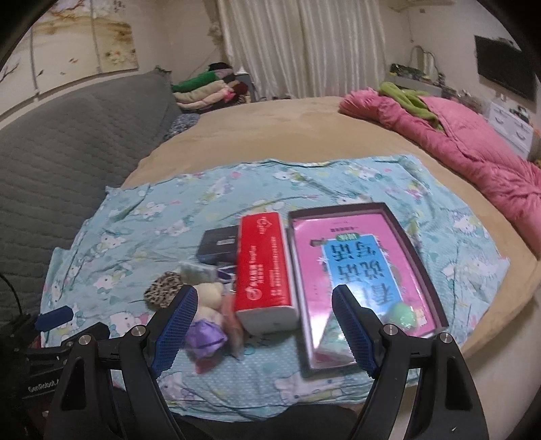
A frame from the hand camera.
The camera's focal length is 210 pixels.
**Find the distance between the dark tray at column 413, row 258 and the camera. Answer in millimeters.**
316

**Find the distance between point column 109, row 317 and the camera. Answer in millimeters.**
317

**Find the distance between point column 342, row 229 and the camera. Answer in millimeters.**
411

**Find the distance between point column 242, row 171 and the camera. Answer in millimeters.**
654

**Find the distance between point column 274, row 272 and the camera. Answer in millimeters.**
271

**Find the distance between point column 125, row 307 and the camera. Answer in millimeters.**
343

